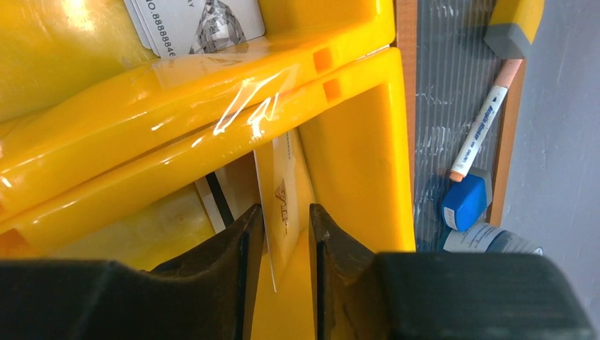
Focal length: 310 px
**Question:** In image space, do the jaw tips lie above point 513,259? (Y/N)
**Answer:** Y

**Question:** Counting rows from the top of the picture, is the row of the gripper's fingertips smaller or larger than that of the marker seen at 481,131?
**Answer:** larger

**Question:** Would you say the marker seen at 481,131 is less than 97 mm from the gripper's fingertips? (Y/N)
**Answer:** N

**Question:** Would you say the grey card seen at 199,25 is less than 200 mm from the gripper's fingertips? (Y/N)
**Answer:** Y

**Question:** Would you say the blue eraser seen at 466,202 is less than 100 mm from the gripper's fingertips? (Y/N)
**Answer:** N

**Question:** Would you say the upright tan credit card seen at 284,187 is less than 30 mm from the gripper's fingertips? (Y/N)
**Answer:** Y

